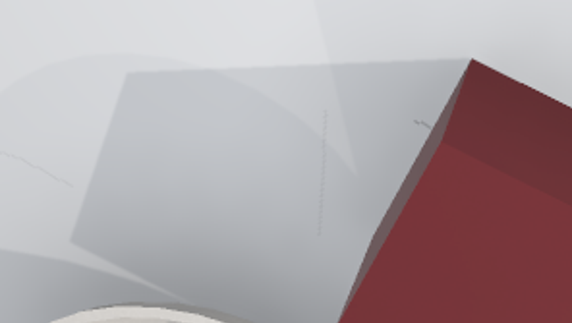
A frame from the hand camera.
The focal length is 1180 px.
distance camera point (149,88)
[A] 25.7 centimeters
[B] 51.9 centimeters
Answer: A
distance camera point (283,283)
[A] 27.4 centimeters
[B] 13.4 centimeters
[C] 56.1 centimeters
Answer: A
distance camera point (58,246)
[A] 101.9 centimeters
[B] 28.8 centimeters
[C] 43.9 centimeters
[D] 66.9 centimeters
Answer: B
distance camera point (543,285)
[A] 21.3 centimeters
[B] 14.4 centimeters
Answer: A
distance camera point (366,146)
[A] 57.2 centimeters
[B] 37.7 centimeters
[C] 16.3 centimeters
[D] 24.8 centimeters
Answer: D
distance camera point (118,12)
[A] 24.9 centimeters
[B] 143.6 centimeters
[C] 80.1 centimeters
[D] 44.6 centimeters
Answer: A
